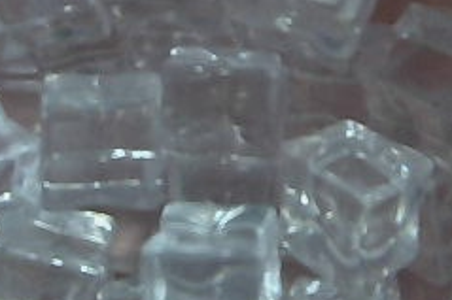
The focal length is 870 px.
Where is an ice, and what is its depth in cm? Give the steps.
Location: (208, 268)
Edges: (142, 278), (278, 281)
Apparent span = √((278 − 142)² + (281 − 278)²) = 136 px
True span ≈ 2.5 cm
Depth = focal length × true span / apparent span = 870 × 2.5 / 136 = 16.0 cm
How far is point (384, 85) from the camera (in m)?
0.16
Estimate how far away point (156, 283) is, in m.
0.16
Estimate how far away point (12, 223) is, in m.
0.17
